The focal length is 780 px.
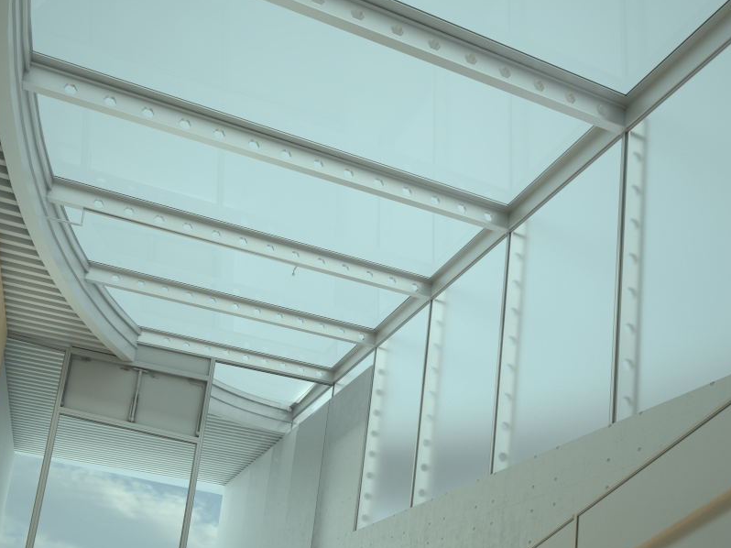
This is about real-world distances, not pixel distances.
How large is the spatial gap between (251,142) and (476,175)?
2.10 meters

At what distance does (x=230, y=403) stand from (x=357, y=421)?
213 centimetres

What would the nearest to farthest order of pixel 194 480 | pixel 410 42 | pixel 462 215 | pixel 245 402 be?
1. pixel 410 42
2. pixel 462 215
3. pixel 194 480
4. pixel 245 402

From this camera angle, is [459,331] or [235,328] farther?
[235,328]

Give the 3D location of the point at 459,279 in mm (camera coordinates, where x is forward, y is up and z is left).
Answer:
(9228, -66, -1057)

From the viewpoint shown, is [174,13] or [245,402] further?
[245,402]

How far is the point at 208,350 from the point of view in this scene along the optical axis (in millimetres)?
12374

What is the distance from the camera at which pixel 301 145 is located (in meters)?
7.77

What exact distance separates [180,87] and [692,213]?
4188 millimetres

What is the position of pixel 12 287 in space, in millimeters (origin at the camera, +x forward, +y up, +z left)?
(9793, -171, 4218)

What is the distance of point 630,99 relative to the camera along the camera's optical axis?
700cm

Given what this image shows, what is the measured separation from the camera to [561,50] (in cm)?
663

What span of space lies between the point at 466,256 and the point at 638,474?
6.29 metres

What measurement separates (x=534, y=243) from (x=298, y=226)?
262 cm

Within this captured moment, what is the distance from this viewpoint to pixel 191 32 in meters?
6.73

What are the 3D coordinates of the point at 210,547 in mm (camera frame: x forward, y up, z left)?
(10702, -3792, 2268)

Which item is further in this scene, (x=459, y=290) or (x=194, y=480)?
(x=194, y=480)

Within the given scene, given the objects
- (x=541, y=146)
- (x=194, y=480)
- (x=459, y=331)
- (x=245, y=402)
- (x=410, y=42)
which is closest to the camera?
(x=410, y=42)

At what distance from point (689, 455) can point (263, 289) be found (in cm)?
805

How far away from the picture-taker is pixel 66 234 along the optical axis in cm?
930

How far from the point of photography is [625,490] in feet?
9.81

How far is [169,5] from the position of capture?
652 cm

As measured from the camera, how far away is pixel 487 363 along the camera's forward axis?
7908 mm
